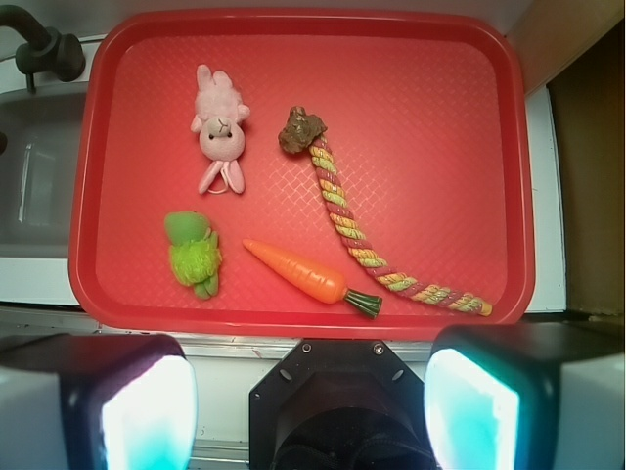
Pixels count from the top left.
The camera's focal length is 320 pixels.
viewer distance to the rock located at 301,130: 28 centimetres
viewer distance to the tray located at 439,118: 32 centimetres
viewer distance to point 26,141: 36 centimetres
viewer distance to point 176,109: 33 centimetres
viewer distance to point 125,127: 33 centimetres
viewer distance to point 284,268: 29 centimetres
